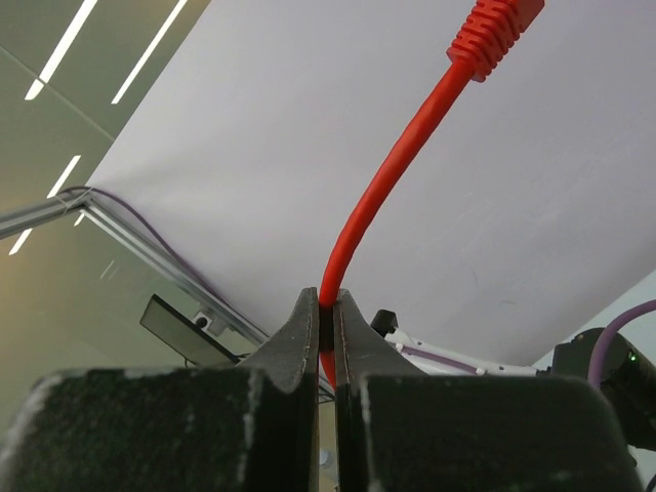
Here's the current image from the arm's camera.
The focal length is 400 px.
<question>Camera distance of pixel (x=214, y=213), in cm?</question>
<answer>79.1</answer>
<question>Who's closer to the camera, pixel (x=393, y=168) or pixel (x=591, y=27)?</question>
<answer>pixel (x=393, y=168)</answer>
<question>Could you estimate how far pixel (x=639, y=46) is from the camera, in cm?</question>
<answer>67.5</answer>
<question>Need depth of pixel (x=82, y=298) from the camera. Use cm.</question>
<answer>89.4</answer>
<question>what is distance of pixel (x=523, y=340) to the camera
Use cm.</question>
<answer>87.9</answer>
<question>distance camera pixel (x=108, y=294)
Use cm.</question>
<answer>89.0</answer>
